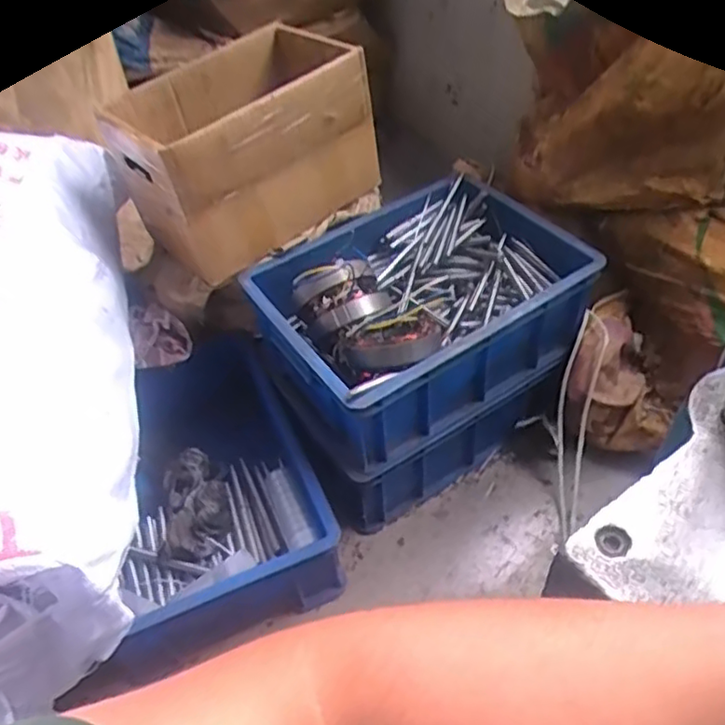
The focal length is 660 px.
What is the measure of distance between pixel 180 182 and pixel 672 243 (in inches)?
25.60

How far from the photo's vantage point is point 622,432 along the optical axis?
0.962 meters

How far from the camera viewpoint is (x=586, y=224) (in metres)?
1.076

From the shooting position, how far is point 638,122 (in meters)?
0.910

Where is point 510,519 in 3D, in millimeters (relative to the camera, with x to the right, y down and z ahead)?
(212, 225, 942)

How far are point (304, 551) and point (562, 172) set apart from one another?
67.1 cm

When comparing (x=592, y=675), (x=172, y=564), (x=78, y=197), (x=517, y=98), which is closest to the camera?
(x=592, y=675)

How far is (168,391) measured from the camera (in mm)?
962

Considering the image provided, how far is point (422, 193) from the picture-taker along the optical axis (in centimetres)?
101.9

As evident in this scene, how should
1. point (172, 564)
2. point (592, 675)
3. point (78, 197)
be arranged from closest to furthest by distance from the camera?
point (592, 675) < point (172, 564) < point (78, 197)

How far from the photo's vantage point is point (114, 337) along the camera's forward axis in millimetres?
826

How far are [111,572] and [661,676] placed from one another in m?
0.441

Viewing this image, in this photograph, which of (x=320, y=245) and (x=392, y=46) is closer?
(x=320, y=245)

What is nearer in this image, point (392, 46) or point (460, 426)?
point (460, 426)

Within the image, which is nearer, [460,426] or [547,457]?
[460,426]

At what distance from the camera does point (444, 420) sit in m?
0.864

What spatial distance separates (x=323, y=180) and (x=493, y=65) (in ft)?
2.249

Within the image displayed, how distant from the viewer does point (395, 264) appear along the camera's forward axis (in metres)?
0.977

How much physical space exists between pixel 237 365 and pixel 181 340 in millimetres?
133

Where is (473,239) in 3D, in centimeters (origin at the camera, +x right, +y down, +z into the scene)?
(16.8, -18.6, 99.1)

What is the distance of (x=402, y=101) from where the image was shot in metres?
1.591

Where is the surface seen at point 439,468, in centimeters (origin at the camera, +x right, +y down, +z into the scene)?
(11.1, 15.3, 95.2)

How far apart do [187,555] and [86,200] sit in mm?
509
